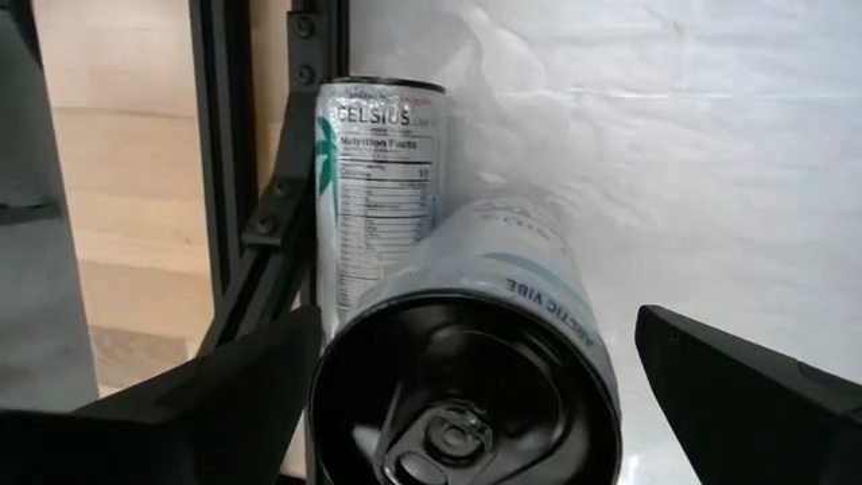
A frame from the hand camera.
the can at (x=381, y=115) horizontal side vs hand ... left
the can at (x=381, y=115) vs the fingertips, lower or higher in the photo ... higher
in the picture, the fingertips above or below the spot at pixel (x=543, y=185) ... below
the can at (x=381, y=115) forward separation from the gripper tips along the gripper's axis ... 0.080 metres
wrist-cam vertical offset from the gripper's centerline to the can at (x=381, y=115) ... up: 0.046 metres
